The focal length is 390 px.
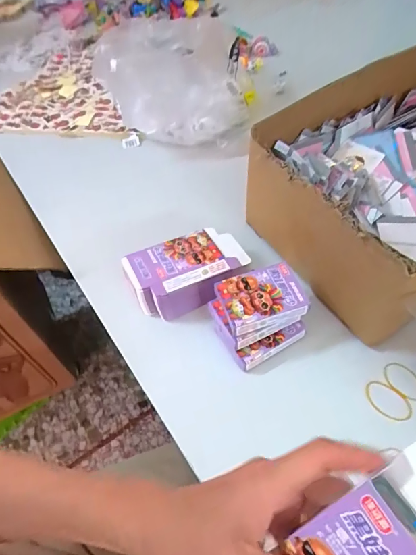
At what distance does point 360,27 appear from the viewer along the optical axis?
1.033m

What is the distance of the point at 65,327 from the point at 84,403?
0.280 meters

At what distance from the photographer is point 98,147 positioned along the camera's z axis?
0.736 metres

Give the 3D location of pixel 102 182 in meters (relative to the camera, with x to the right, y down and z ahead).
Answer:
(-0.210, -0.188, 0.777)

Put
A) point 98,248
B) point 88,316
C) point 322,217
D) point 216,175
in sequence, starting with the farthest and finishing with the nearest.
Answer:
point 88,316 → point 98,248 → point 216,175 → point 322,217

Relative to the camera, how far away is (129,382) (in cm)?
115.0

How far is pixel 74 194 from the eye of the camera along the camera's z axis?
804 millimetres

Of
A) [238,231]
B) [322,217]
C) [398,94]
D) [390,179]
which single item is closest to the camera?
[322,217]

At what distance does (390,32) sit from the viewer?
1081 mm

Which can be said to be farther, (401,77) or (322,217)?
(401,77)

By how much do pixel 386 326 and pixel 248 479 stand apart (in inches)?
10.93

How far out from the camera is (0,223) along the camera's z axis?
87.2cm

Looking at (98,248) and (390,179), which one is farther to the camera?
(98,248)

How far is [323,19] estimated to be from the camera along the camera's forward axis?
996 millimetres

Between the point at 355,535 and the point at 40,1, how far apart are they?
1323 millimetres

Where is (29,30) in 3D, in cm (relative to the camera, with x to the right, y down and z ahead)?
(-44.5, -61.6, 97.6)

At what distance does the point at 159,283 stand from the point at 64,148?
1.411ft

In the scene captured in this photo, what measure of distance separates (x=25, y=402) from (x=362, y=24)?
1284mm

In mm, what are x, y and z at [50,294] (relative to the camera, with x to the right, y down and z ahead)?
(-534, 56, 1326)

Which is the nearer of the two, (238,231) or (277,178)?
(277,178)

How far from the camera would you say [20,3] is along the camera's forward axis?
1014 millimetres

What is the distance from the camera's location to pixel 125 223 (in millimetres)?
831

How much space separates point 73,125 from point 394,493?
2.456 feet
